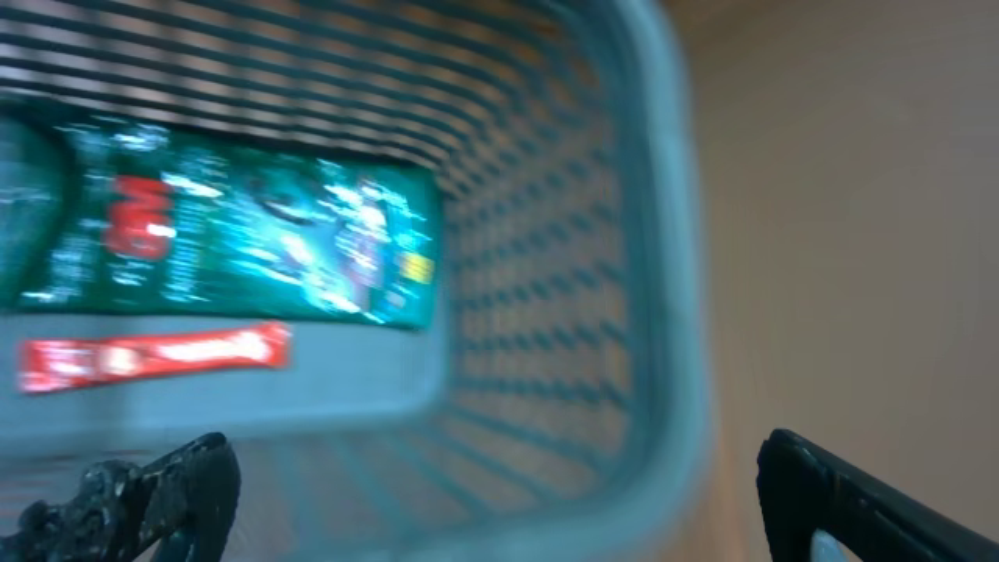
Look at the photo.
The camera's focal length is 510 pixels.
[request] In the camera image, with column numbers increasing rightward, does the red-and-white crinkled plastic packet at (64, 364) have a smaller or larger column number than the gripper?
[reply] smaller
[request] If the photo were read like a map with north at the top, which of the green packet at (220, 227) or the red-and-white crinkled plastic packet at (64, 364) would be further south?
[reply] the red-and-white crinkled plastic packet
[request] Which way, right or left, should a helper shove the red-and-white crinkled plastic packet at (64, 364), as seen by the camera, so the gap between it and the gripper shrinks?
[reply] right
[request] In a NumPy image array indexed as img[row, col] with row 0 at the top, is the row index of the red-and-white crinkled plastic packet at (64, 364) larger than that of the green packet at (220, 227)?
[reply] yes
